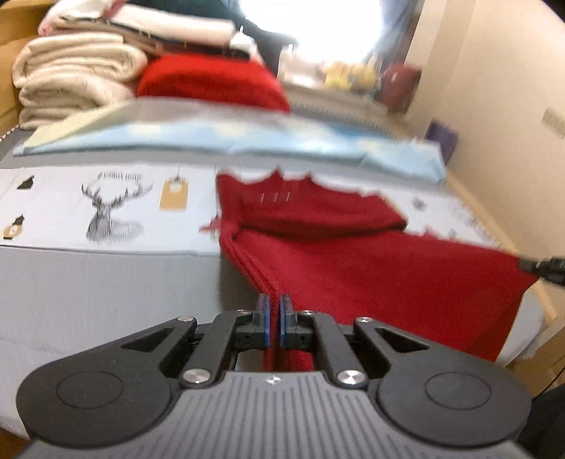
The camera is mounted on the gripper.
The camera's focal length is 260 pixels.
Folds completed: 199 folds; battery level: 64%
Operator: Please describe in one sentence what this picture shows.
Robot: A black two-fingered gripper is positioned over a bed on which a red cloth is spread out, with folded bedding and a window in the background.
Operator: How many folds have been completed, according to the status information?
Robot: 199 folds
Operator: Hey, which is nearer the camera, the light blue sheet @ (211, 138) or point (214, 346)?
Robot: point (214, 346)
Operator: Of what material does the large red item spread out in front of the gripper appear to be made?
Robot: Soft fabric
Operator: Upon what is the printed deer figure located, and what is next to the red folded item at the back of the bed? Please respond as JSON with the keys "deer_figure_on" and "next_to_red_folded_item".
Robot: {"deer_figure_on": "white printed cloth", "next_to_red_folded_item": "stack of cream folded bedding"}
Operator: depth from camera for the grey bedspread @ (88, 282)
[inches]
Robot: 13.8 inches
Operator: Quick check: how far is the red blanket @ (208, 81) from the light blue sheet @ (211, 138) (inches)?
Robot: 8.1 inches
